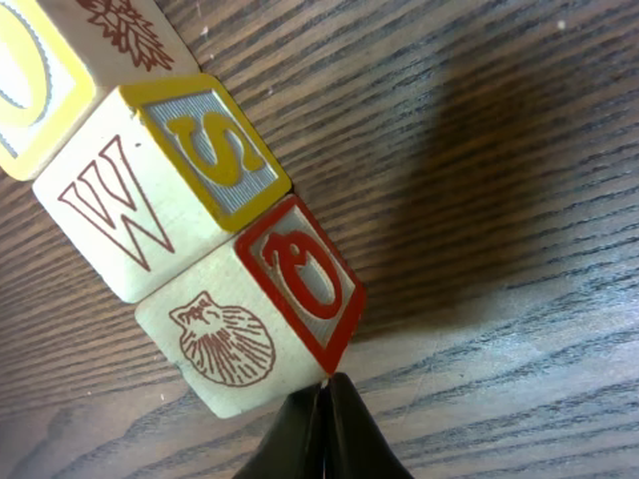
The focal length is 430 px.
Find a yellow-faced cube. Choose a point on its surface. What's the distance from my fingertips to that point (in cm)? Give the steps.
Where the fingertips would meet: at (321, 396), depth ≈ 9.5 cm
Yellow-faced cube: at (164, 174), depth ≈ 7.2 cm
Forward = object depth − fingertip depth = 7.2 − 9.5 = -2.3 cm
Right of the fingertips ≈ -2.6 cm
Down from the fingertips ≈ -4.5 cm
Total distance = √(forward² + right² + down²) = √((-2.3)² + (-2.6)² + (-4.5)²) = 5.7 cm
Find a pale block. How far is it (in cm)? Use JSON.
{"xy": [250, 321], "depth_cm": 8.0}
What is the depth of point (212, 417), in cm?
13.4
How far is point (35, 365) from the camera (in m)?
0.154
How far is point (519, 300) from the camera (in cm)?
9.0
